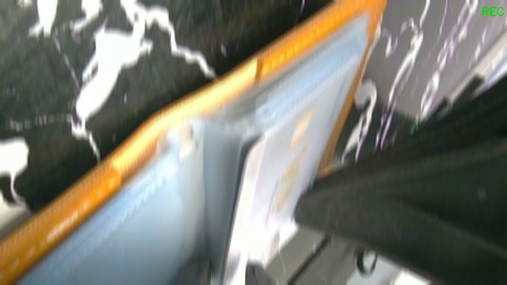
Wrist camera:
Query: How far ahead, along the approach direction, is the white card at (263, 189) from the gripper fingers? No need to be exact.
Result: 6 mm
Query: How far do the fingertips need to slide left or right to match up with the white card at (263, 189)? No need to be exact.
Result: right 11 mm
